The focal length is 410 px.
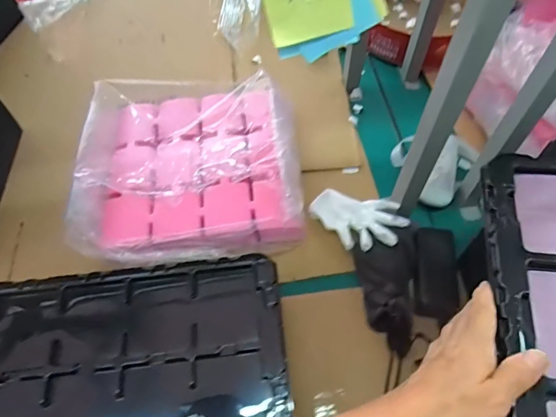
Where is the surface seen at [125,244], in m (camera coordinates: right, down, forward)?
(-0.227, 0.053, 0.620)

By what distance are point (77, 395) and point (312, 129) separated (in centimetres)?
57.0

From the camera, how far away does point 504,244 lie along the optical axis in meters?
0.36

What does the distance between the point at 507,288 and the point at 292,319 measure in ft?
1.16

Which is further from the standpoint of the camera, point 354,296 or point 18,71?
point 18,71

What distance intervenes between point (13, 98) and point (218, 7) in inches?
18.95

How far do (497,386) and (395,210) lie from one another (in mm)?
385

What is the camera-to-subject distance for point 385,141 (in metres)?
0.78

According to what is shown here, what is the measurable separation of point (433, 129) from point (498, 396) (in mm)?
319

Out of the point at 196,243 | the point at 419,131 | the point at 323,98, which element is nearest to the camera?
the point at 419,131

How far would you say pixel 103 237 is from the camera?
633 millimetres

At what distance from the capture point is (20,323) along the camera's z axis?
1.626 feet

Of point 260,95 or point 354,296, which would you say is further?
point 260,95

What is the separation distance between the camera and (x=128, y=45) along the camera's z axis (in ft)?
2.94

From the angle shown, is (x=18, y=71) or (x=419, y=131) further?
(x=18, y=71)

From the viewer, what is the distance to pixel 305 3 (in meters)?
0.36

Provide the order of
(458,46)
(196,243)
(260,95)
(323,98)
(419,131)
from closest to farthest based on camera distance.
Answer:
1. (458,46)
2. (419,131)
3. (196,243)
4. (260,95)
5. (323,98)

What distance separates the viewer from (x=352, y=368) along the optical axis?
630 mm

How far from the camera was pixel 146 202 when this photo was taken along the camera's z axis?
69.7 cm

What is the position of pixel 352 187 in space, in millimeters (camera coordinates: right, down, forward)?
(132, -38, 730)

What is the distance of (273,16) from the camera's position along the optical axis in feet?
1.19

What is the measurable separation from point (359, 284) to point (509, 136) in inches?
11.62

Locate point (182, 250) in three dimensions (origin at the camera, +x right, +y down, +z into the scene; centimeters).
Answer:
(-14.5, 6.3, 62.8)
